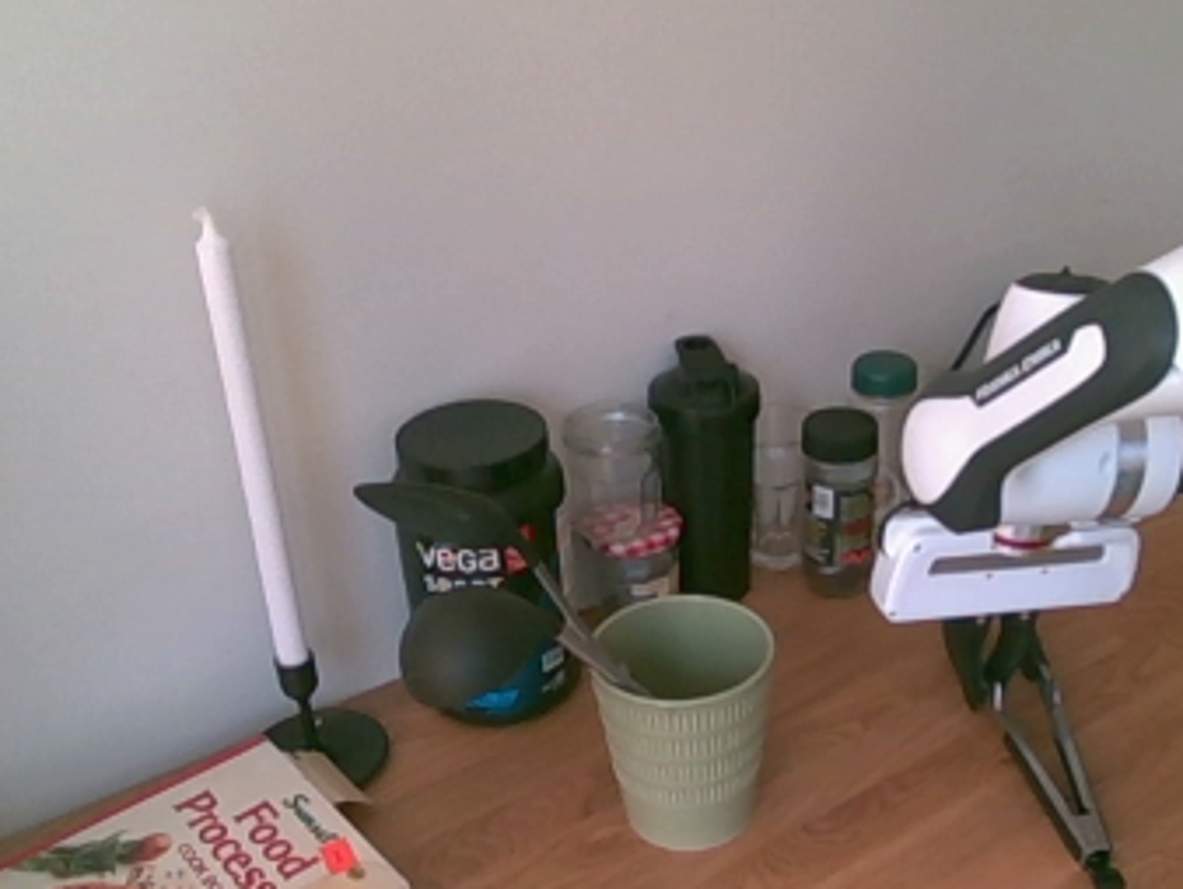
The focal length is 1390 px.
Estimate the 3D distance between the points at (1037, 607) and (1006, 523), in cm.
20.8
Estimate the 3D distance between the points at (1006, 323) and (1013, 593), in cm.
21.0
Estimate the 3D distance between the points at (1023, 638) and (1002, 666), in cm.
3.2
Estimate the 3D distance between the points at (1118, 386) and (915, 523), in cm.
30.7
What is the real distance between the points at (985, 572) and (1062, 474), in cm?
18.7
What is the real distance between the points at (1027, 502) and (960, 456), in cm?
5.4
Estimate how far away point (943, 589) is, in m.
0.994
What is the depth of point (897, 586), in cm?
98.2
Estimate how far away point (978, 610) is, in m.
1.012
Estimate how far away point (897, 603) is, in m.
0.990
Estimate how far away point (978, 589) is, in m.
1.001
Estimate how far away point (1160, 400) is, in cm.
67.9
